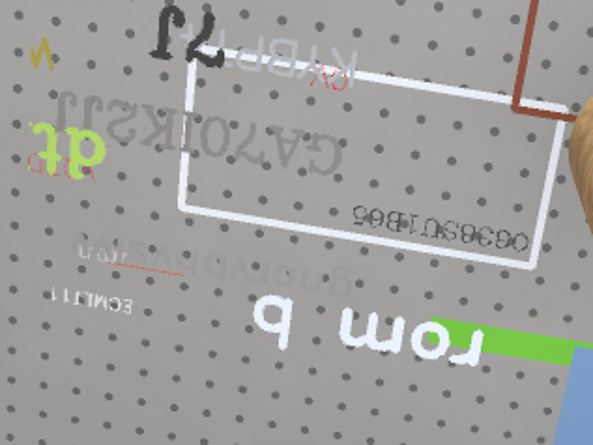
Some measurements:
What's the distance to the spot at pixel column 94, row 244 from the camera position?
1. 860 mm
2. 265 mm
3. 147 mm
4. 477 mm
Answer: 2
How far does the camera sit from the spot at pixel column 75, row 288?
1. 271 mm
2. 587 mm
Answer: 1
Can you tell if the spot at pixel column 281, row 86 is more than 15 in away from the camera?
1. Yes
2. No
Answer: 2
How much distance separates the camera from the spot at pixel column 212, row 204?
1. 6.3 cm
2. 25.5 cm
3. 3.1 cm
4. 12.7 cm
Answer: 2
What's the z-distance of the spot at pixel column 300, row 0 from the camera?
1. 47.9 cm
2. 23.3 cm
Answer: 2
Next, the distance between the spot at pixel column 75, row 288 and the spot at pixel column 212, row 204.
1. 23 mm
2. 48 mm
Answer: 2
